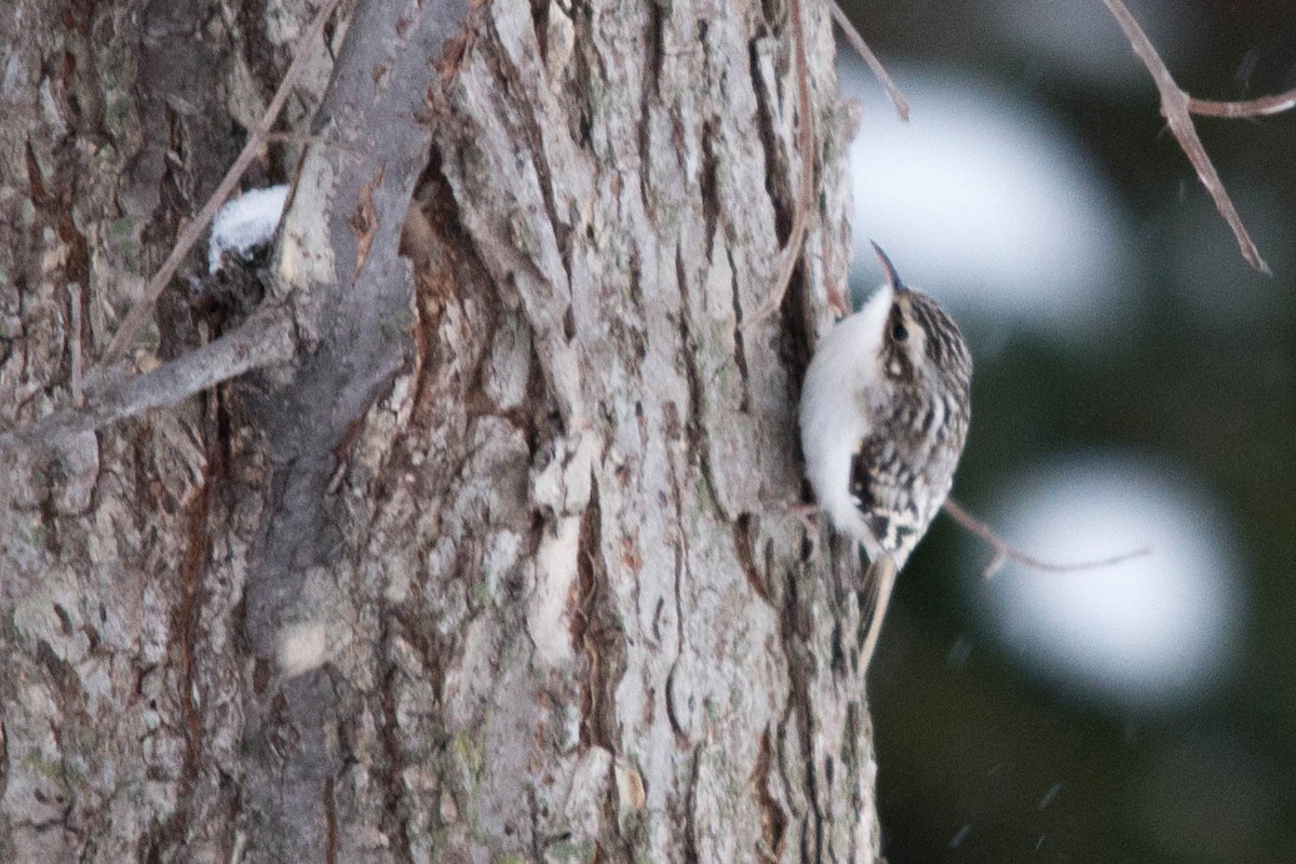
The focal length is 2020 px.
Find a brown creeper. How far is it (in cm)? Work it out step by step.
Pixel: (887, 417)
Edges: (876, 244), (879, 611)
Apparent size = √((879 - 876)² + (611 - 244)²) = 367 px
Physical size ≈ 11.2 cm
Distance = focal length × physical size / apparent size = 2020 × 11.2 / 367 = 61.6 cm
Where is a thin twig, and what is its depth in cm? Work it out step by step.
Pixel: (1017, 554)
Edges: (945, 511), (1149, 552)
Apparent size = √((1149 - 945)² + (552 - 511)²) = 208 px
Physical size ≈ 5.9 cm
Distance = focal length × physical size / apparent size = 2020 × 5.9 / 208 = 57.3 cm
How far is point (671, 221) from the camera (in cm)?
51.9
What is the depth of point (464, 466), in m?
0.487
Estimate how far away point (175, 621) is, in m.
0.487
